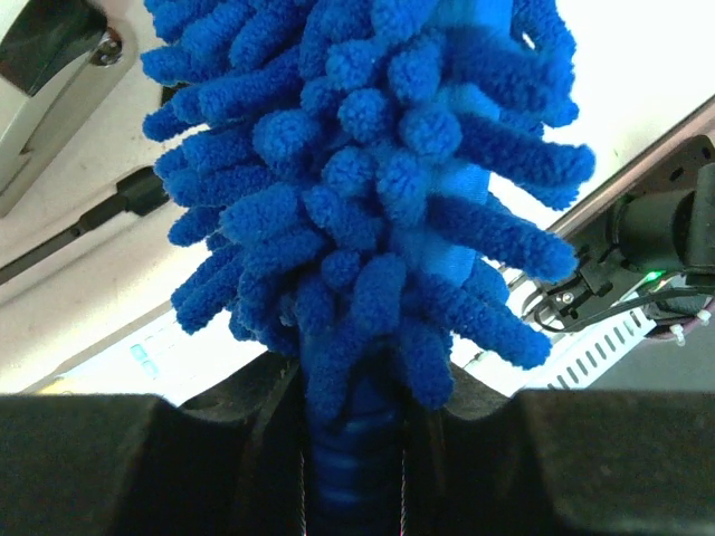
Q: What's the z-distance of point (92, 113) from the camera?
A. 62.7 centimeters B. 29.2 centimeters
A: B.
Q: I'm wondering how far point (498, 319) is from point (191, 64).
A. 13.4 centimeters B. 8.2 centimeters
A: B.
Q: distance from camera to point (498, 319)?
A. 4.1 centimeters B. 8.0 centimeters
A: B.
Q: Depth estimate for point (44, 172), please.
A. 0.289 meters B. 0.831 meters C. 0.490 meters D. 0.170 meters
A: A.
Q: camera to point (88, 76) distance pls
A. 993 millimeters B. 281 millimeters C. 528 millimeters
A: B.
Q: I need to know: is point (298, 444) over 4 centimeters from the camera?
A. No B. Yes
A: B.
